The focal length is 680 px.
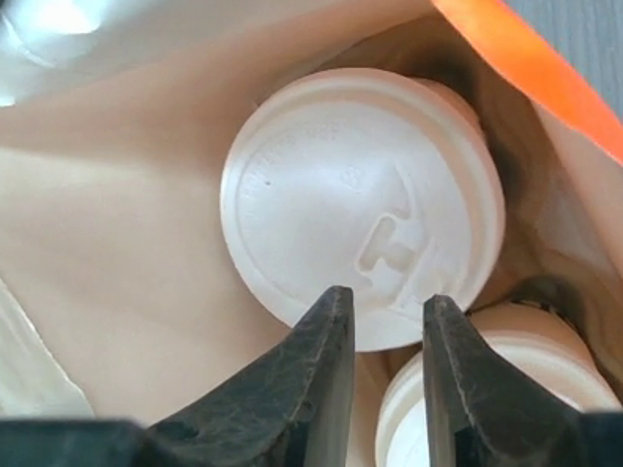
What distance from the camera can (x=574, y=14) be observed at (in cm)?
40.7

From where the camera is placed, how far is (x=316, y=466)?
8.7cm

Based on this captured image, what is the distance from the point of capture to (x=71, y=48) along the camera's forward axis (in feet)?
0.361

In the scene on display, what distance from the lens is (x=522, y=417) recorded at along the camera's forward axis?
0.080 meters

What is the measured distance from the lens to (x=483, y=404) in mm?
84

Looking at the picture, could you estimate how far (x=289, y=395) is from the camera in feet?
0.295

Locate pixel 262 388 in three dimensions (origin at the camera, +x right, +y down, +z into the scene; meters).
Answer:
(-0.006, 0.021, 0.093)

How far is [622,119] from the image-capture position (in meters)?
0.408

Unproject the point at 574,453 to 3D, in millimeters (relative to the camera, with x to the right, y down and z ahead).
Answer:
(15, 12, 37)

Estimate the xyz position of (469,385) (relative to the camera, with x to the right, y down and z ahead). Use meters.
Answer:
(0.022, 0.021, 0.091)

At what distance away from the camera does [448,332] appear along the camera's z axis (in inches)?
4.51

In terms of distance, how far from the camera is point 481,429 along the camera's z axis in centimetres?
7.4
